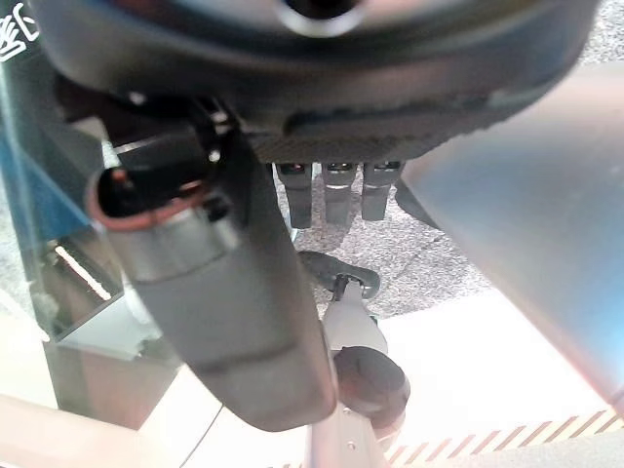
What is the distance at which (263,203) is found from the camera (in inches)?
2.55

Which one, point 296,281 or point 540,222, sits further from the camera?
point 540,222

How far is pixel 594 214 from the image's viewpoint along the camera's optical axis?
104mm

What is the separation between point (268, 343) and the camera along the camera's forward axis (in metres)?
0.07

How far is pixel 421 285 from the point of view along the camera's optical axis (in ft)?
2.17

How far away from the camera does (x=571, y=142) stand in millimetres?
118

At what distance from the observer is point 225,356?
0.221ft

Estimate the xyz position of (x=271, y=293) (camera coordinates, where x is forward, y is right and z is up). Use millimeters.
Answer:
(64, -8, -12)

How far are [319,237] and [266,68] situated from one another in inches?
23.07

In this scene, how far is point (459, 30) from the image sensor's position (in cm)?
4.3

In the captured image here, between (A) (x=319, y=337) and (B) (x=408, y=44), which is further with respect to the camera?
(A) (x=319, y=337)

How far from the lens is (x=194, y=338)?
0.06m

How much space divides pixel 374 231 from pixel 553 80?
579 millimetres

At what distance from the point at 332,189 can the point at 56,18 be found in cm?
10.8

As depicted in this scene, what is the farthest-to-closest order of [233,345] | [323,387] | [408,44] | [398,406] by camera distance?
1. [398,406]
2. [323,387]
3. [233,345]
4. [408,44]

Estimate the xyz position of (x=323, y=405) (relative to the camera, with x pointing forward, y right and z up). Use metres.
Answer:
(0.094, 0.004, -0.053)

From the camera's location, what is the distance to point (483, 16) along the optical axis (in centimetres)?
4.2

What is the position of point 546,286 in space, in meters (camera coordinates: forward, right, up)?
(0.106, 0.085, -0.016)

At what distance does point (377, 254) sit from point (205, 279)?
61.1cm

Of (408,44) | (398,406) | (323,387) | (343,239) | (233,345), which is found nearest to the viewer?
(408,44)

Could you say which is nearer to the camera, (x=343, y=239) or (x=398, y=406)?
(x=398, y=406)

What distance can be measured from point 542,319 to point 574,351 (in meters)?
0.01

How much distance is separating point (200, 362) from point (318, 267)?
570mm
